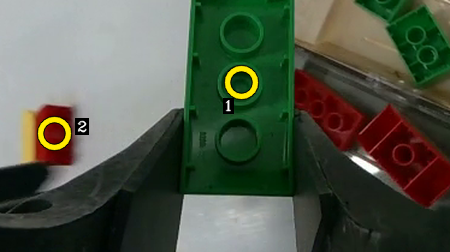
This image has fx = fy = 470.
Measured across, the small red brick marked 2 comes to 35 millimetres.
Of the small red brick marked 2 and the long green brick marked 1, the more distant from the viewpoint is the small red brick.
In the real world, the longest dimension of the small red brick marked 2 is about 60 millimetres.
